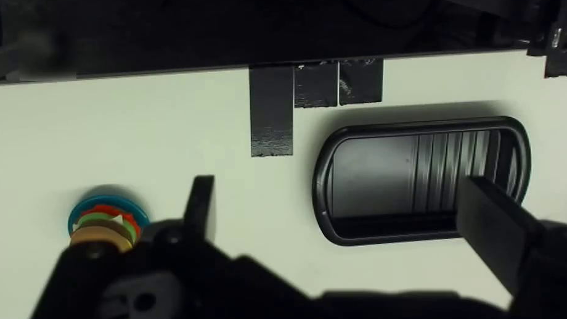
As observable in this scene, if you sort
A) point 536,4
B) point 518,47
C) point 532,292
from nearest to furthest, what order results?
point 532,292 < point 536,4 < point 518,47

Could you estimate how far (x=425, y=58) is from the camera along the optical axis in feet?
1.723

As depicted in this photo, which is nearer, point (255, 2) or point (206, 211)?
point (206, 211)

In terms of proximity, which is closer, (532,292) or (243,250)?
(532,292)

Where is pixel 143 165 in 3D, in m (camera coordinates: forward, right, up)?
(0.530, -0.168, -0.007)

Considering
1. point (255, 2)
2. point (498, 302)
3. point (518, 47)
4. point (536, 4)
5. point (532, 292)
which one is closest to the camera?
point (532, 292)

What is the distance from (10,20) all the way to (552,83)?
122.6 centimetres

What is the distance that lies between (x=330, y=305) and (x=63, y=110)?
1.591 feet

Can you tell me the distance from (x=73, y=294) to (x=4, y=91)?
1.577 ft

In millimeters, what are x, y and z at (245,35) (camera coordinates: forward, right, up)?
(1234, -106, 344)

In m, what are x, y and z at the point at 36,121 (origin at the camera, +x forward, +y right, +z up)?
(0.495, -0.282, 0.043)

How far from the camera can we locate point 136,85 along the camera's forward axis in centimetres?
49.4

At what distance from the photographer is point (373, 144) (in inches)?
21.65

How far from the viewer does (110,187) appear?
535 mm

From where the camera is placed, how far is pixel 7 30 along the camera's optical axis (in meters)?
1.143

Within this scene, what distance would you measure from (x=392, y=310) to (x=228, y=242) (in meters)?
0.503

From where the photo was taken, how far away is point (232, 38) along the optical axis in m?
1.232

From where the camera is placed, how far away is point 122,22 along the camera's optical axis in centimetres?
117.9

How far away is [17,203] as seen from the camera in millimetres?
528

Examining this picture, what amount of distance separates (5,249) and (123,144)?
0.691 feet

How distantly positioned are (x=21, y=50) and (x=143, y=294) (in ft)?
3.584

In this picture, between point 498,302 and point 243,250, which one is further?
point 498,302

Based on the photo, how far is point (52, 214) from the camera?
539mm
